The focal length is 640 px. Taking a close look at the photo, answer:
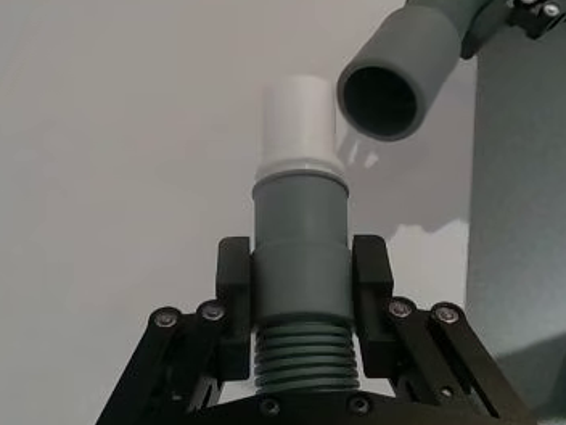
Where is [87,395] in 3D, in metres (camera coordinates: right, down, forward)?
(-0.094, 0.088, 0.307)

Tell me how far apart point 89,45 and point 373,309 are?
32.0 cm

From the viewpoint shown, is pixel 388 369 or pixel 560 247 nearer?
pixel 388 369

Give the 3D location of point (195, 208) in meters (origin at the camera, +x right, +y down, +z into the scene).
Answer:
(-0.047, -0.002, 0.342)

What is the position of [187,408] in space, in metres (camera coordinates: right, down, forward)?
(-0.019, 0.039, 0.129)

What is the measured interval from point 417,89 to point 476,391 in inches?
3.59

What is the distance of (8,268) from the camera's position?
346mm

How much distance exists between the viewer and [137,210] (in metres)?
0.349

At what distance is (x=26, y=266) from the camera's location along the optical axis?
1.133 feet

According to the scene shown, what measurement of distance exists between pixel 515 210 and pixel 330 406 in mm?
1250

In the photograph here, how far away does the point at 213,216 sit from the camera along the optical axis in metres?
0.338

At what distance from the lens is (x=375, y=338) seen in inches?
5.81

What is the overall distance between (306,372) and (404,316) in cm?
2.6

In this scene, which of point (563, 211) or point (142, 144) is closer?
point (142, 144)

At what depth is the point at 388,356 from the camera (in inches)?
5.85

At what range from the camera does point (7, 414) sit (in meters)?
0.308

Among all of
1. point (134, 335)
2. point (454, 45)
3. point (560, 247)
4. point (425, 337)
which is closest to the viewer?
point (425, 337)

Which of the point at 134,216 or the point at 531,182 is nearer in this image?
the point at 134,216

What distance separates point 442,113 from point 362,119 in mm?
143

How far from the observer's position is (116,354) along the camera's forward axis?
1.032 ft

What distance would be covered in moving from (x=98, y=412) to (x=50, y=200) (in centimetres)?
12.7

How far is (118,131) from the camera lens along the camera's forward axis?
1.226ft

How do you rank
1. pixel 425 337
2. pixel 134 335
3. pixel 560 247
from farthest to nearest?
pixel 560 247
pixel 134 335
pixel 425 337
